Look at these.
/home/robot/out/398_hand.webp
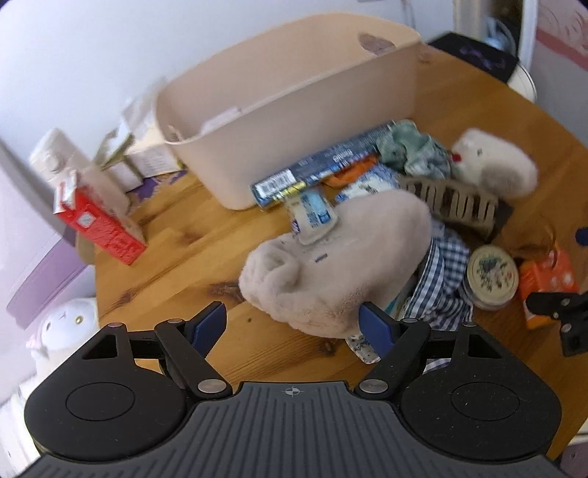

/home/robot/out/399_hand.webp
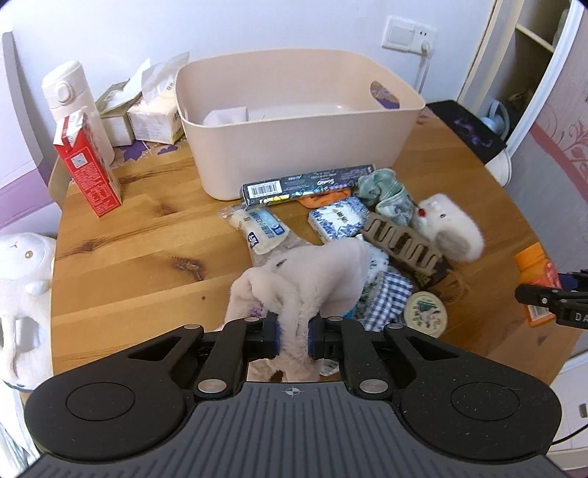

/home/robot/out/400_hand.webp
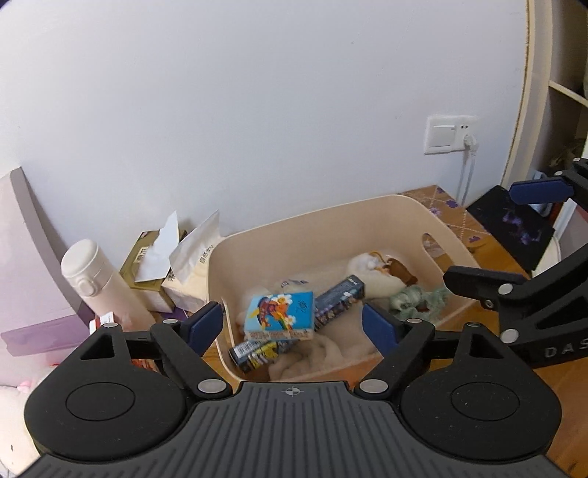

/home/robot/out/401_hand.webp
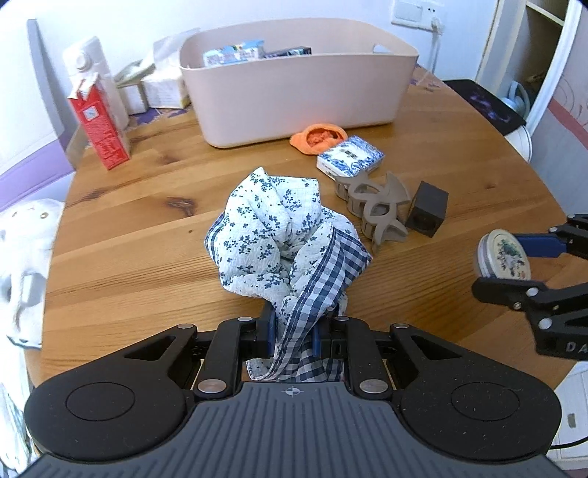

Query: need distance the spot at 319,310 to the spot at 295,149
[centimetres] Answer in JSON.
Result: {"answer_cm": 24.7}
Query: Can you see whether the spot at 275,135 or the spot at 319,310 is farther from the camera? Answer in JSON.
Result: {"answer": "spot at 275,135"}
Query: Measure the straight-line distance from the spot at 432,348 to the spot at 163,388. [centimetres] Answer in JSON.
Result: {"answer_cm": 8.3}
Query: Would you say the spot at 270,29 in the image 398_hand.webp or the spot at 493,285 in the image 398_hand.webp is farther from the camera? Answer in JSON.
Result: {"answer": "spot at 270,29 in the image 398_hand.webp"}
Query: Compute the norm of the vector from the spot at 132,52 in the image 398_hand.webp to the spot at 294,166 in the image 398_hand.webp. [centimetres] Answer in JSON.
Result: {"answer_cm": 38.0}
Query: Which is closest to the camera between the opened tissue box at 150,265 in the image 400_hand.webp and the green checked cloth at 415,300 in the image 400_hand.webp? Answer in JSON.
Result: {"answer": "green checked cloth"}
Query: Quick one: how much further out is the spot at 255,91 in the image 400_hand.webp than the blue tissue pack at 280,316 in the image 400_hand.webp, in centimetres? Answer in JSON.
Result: {"answer_cm": 11.1}
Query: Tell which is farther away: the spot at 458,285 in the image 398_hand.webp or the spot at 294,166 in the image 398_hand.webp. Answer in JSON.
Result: {"answer": "spot at 294,166 in the image 398_hand.webp"}
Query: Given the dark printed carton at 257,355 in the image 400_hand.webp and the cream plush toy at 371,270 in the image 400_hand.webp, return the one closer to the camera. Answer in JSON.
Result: {"answer": "dark printed carton"}
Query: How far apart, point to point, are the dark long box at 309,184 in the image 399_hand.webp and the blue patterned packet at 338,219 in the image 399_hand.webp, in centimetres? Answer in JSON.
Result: {"answer_cm": 4.8}
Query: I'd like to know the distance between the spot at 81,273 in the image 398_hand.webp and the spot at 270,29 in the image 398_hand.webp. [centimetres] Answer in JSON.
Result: {"answer_cm": 57.1}
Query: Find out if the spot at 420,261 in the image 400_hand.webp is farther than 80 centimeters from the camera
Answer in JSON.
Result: {"answer": false}
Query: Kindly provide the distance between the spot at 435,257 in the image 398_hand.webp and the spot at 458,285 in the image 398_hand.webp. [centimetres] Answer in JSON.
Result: {"answer_cm": 3.7}
